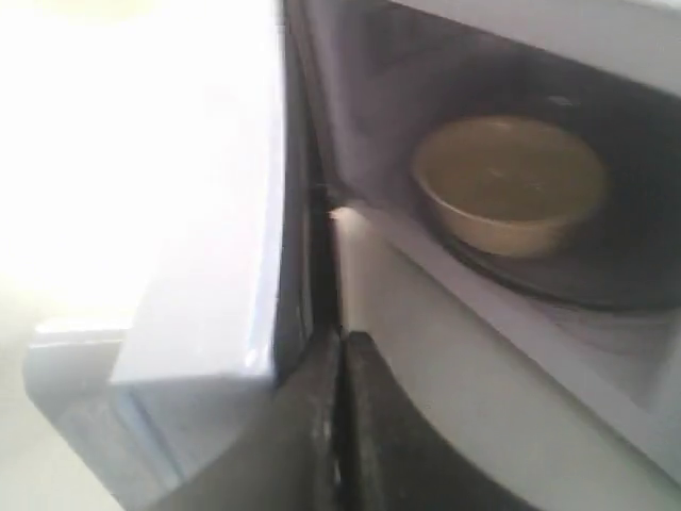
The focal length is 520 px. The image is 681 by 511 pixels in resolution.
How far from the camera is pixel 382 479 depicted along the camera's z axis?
6.5 centimetres

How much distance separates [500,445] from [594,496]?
5.9cm

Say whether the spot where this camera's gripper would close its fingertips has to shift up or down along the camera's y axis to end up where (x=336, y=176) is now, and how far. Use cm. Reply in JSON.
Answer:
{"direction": "up", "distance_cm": 8.2}

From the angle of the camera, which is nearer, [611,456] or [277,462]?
[277,462]

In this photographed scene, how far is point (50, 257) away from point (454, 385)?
0.432 metres

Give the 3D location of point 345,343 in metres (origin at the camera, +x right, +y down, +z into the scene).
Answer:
(0.001, 0.023, 0.109)

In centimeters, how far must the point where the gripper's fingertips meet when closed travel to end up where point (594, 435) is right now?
29.6

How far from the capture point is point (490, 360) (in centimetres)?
39.5

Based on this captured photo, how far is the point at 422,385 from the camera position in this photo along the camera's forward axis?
38.3 centimetres

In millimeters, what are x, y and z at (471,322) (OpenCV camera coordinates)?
(107, 70, 425)

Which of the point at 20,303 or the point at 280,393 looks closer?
the point at 280,393

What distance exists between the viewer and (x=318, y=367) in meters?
0.097

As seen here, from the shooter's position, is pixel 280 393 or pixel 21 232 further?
pixel 21 232

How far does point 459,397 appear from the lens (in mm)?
374

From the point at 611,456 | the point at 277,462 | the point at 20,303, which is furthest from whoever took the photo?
the point at 20,303

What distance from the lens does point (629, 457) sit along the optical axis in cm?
33.2

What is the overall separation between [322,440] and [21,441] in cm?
41.8

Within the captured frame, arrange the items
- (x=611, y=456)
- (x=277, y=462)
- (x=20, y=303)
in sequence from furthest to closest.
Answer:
(x=20, y=303), (x=611, y=456), (x=277, y=462)

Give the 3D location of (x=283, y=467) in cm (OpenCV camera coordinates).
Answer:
(-0.7, 2.9, 6.7)

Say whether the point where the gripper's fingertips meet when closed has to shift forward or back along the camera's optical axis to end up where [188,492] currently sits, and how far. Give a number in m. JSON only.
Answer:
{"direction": "back", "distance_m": 0.060}

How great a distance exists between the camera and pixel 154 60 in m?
0.811

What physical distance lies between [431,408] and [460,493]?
325mm

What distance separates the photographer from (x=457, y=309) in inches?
17.18

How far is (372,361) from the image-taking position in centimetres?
10.1

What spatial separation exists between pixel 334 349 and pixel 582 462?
0.985 ft

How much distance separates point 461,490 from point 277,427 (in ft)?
0.091

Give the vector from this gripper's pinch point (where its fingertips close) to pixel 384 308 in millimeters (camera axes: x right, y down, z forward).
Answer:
(39, 30, 323)
